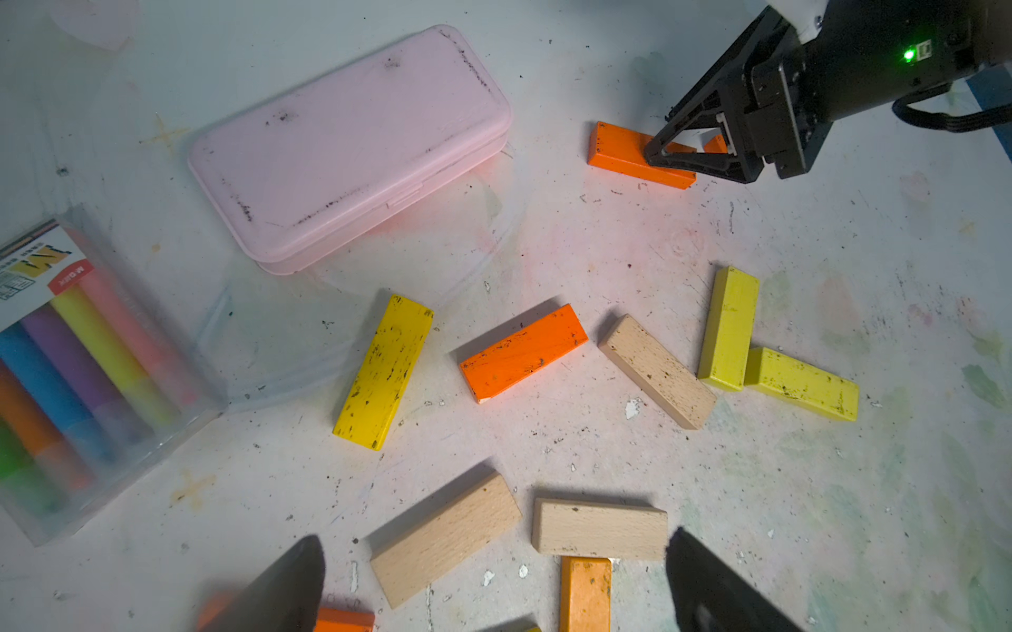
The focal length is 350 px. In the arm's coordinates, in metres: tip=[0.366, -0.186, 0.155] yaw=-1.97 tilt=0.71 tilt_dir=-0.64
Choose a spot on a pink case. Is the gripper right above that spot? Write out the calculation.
Pink case: pixel (314, 165)
Going straight down, the gripper lands at: (453, 469)
Offset right in the image ≈ -0.091 m
Offset up in the image ≈ 0.173 m
Image right, in the arm's axes = (cos(yaw), sin(yaw)) = (cos(-1.97), sin(-1.97)) = (-0.389, -0.921)
Image up, in the arm's axes = (-sin(yaw), cos(yaw)) = (0.921, -0.389)
Move = offset right × image right + offset up × image up = -0.091 × (-0.389, -0.921) + 0.173 × (0.921, -0.389) = (0.195, 0.017) m
New position = tip + move = (0.366, -0.186) + (0.195, 0.017) = (0.561, -0.169) m
Distance to move = √(0.195² + 0.017²) = 0.196 m
Lined up (within 0.02 m)? 0.196 ≥ 0.02, so no
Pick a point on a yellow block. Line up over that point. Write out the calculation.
Yellow block: pixel (388, 365)
Going straight down, the gripper lands at: (453, 469)
Offset right in the image ≈ -0.043 m
Offset up in the image ≈ 0.061 m
Image right, in the arm's axes = (cos(yaw), sin(yaw)) = (cos(-1.97), sin(-1.97)) = (-0.389, -0.921)
Image up, in the arm's axes = (-sin(yaw), cos(yaw)) = (0.921, -0.389)
Move = offset right × image right + offset up × image up = -0.043 × (-0.389, -0.921) + 0.061 × (0.921, -0.389) = (0.073, 0.016) m
New position = tip + move = (0.366, -0.186) + (0.073, 0.016) = (0.439, -0.170) m
Distance to move = √(0.073² + 0.016²) = 0.075 m
Already lined up (within 0.02 m)? 0.075 ≥ 0.02, so no
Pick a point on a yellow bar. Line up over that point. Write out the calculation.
Yellow bar: pixel (736, 286)
Going straight down, the gripper lands at: (453, 469)
Offset right in the image ≈ 0.217 m
Offset up in the image ≈ 0.123 m
Image right, in the arm's axes = (cos(yaw), sin(yaw)) = (cos(-1.97), sin(-1.97)) = (-0.389, -0.921)
Image up, in the arm's axes = (-sin(yaw), cos(yaw)) = (0.921, -0.389)
Move = offset right × image right + offset up × image up = 0.217 × (-0.389, -0.921) + 0.123 × (0.921, -0.389) = (0.029, -0.248) m
New position = tip + move = (0.366, -0.186) + (0.029, -0.248) = (0.395, -0.434) m
Distance to move = √(0.029² + (-0.248)²) = 0.250 m
Already lined up (within 0.02 m)? 0.250 ≥ 0.02, so no
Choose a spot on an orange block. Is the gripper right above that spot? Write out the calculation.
Orange block: pixel (514, 358)
Going straight down, the gripper lands at: (453, 469)
Offset right in the image ≈ 0.037 m
Offset up in the image ≈ 0.066 m
Image right, in the arm's axes = (cos(yaw), sin(yaw)) = (cos(-1.97), sin(-1.97)) = (-0.389, -0.921)
Image up, in the arm's axes = (-sin(yaw), cos(yaw)) = (0.921, -0.389)
Move = offset right × image right + offset up × image up = 0.037 × (-0.389, -0.921) + 0.066 × (0.921, -0.389) = (0.046, -0.060) m
New position = tip + move = (0.366, -0.186) + (0.046, -0.060) = (0.412, -0.246) m
Distance to move = √(0.046² + (-0.060)²) = 0.076 m
Lined up (within 0.02 m)? 0.076 ≥ 0.02, so no
